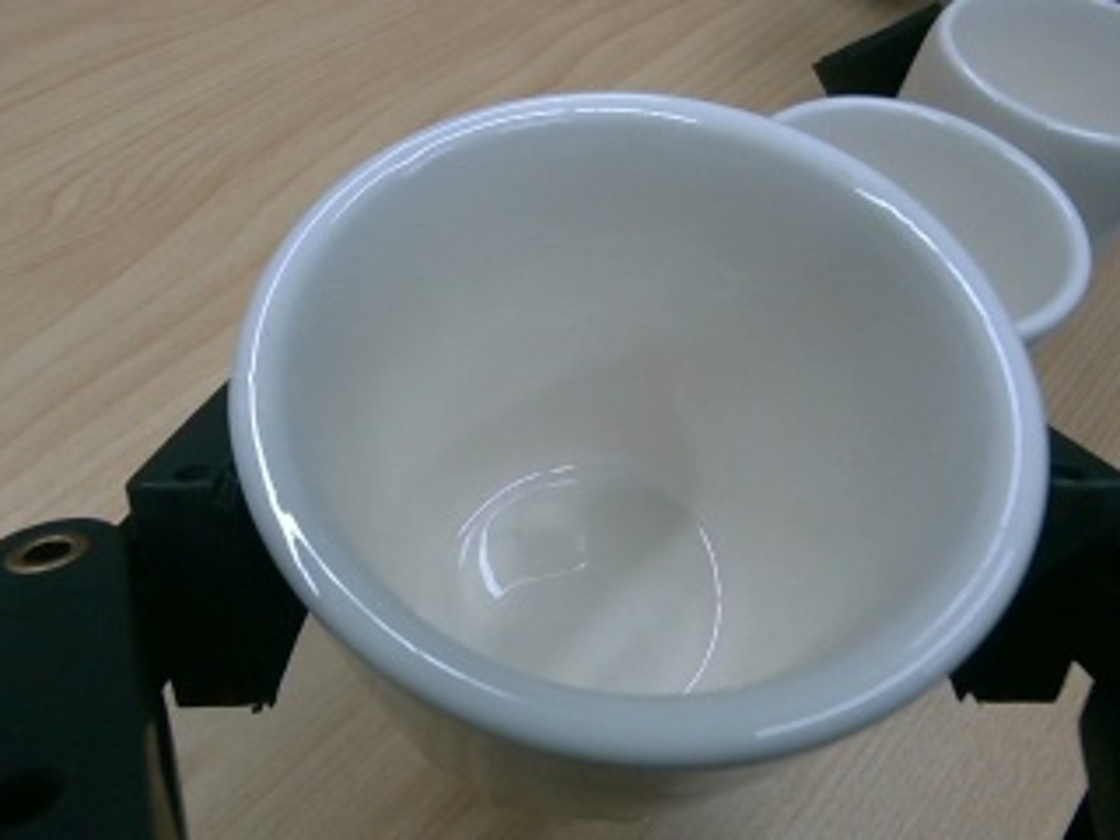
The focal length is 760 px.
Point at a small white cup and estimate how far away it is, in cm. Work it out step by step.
Position in the image: (960, 169)
Edges: (857, 98), (1079, 295)
Size in pixels = √((1079 - 857)² + (295 - 98)²) = 297 px
Real size ≈ 5.6 cm
Depth = focal length × real size / size in pixels = 760 × 5.6 / 297 = 14.3 cm
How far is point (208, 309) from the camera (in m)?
0.198
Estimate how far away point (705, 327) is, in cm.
11.3
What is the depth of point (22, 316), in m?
0.193
